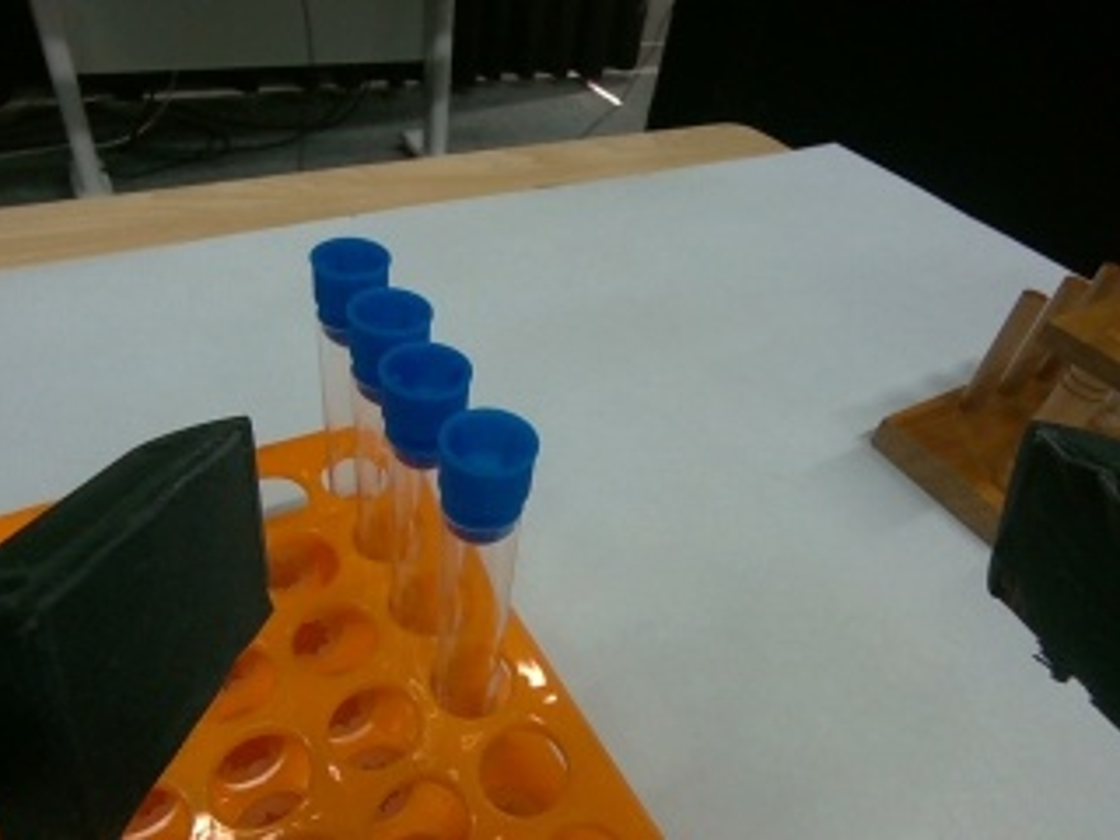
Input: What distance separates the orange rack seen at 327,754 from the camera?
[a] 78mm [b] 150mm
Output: [b]
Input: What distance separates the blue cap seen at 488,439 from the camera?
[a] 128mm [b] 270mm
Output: [a]
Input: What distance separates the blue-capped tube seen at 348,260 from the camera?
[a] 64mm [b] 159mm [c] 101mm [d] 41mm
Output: [b]
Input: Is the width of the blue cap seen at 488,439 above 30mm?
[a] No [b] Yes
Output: [a]
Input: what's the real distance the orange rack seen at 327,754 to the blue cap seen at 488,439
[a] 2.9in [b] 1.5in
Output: [a]
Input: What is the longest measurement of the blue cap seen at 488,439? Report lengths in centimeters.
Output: 2.2cm
